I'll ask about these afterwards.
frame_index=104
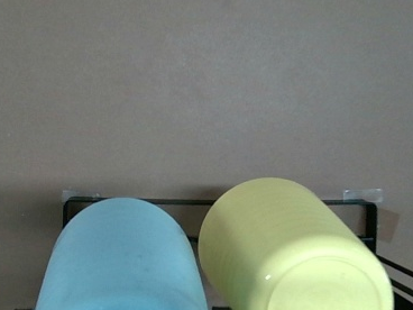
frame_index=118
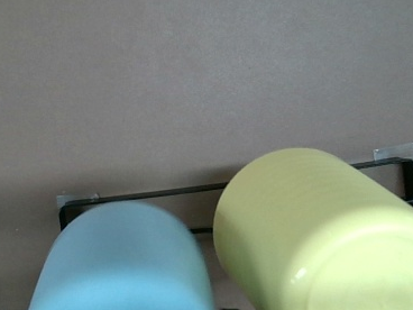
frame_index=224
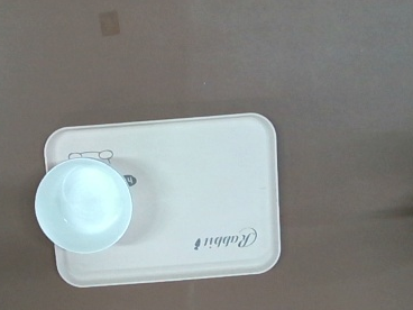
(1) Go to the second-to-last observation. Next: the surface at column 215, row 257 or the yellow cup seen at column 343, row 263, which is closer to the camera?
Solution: The yellow cup seen at column 343, row 263
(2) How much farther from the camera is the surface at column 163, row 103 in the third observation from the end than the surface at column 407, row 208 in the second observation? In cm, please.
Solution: 17.2 centimeters
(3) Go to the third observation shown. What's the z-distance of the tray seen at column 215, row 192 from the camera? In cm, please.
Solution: 59.2 centimeters
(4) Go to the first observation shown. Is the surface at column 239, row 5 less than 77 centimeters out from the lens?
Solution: Yes
